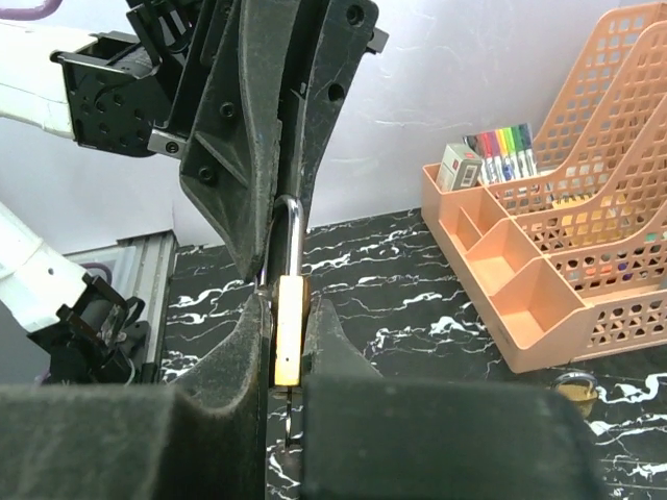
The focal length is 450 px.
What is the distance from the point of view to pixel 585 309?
452mm

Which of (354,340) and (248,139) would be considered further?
(354,340)

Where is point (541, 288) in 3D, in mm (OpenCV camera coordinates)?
(241, 44, 530)

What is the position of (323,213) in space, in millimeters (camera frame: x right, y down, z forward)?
(-18, -64, 788)

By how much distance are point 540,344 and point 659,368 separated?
0.455ft

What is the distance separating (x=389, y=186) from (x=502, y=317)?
0.32m

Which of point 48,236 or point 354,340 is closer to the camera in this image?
point 354,340

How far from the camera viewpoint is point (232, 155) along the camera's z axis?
0.584ft

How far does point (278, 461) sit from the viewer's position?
0.250 feet

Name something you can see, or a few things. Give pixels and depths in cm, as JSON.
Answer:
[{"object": "shackle", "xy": [292, 235], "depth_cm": 14.9}]

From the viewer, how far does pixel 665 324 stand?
50.2 centimetres

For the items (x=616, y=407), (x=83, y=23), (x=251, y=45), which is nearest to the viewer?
(x=251, y=45)

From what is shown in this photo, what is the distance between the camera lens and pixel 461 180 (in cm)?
63.8

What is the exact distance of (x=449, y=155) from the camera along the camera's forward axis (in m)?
0.65

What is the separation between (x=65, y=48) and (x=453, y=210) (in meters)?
0.51

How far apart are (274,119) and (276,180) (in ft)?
0.07

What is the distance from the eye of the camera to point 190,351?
567mm

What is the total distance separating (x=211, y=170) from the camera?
19.1 cm
